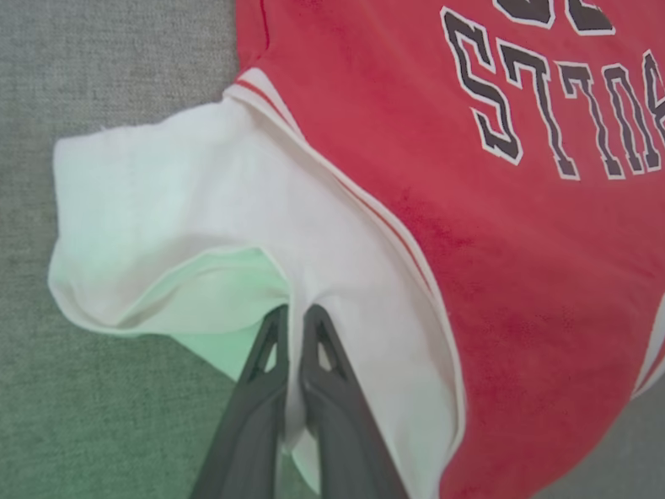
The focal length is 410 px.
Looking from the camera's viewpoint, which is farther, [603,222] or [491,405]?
[603,222]

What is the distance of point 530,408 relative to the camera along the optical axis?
0.497 feet

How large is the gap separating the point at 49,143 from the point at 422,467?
143 millimetres

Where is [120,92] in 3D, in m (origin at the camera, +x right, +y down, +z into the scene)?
(-0.064, -0.048, 0.121)

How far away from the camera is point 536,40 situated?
197 mm

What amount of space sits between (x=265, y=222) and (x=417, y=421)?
0.243 feet

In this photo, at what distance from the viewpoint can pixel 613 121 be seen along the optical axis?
0.208 meters

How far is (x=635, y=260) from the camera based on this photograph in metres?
0.187

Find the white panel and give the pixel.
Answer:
(163, 200)

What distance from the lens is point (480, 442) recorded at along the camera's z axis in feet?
0.471

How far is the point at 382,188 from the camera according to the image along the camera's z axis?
14.1cm

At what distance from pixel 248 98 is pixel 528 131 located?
0.405 ft

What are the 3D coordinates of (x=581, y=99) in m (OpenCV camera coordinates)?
(0.118, -0.071, 0.201)

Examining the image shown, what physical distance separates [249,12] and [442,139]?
3.28 inches

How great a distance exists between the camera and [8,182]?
0.348 feet

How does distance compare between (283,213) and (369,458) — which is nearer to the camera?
(369,458)

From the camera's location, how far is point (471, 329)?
5.92 inches

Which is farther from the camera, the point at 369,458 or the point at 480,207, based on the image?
the point at 480,207
